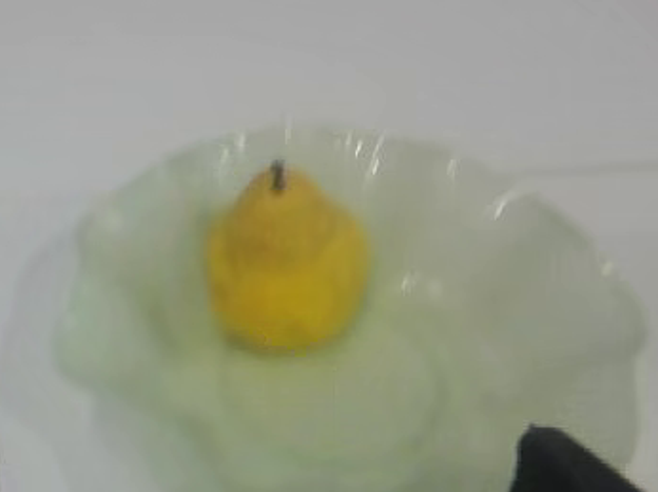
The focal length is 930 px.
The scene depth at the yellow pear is 35.9 cm.
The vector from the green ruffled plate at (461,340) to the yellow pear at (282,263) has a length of 10.8 cm.
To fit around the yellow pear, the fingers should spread 7.0 cm.
